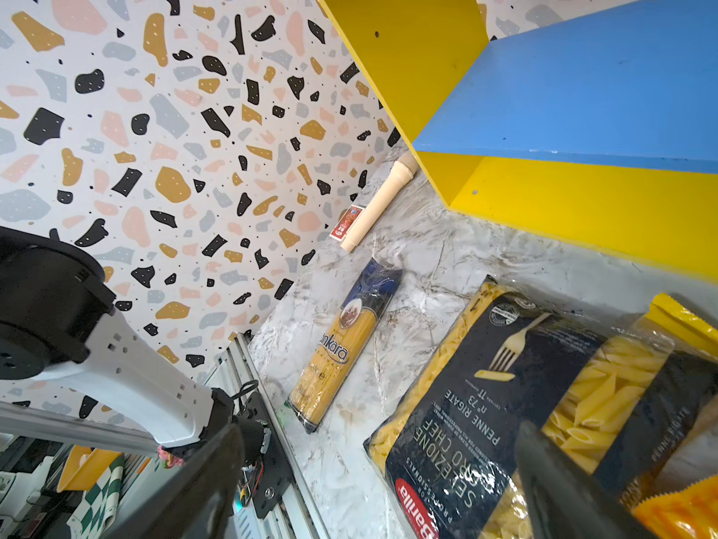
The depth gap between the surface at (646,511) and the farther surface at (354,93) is 56 centimeters.
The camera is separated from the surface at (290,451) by 48 centimeters.
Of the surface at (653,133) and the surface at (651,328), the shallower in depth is the surface at (653,133).
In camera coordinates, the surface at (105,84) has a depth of 55 centimeters.
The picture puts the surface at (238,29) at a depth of 61 centimeters.
